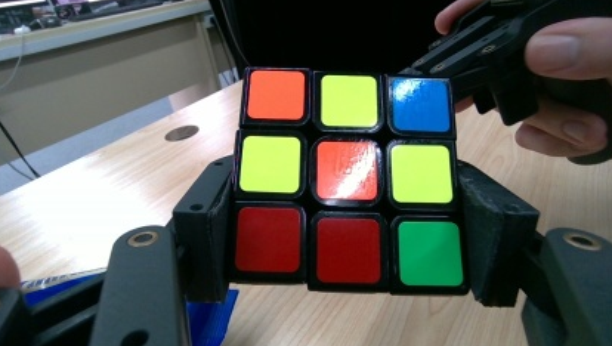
[INFO] the point at (68, 266) observed depth: 264 mm
[INFO] range to the point at (209, 182): 85 mm
[INFO] depth order the point at (148, 241) vs the point at (349, 86) - farther: The point at (349, 86)
[INFO] the point at (201, 198) distance from viewpoint: 77 mm
[INFO] the point at (325, 218) depth from viewpoint: 81 mm
